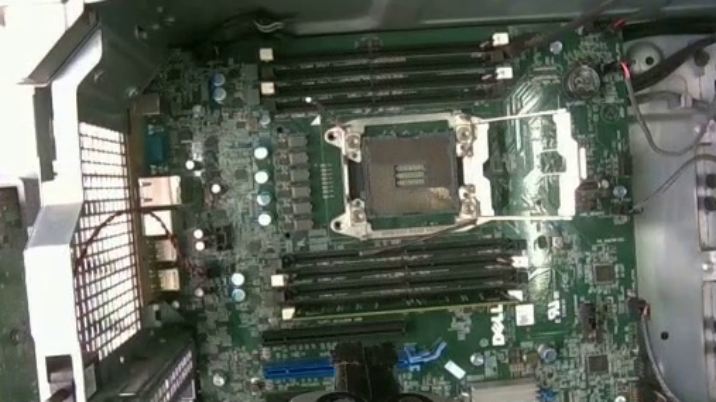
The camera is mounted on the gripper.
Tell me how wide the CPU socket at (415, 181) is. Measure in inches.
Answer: Probably around 3.4 in.
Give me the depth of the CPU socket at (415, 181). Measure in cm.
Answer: It's roughly 35.0 cm from the lens.
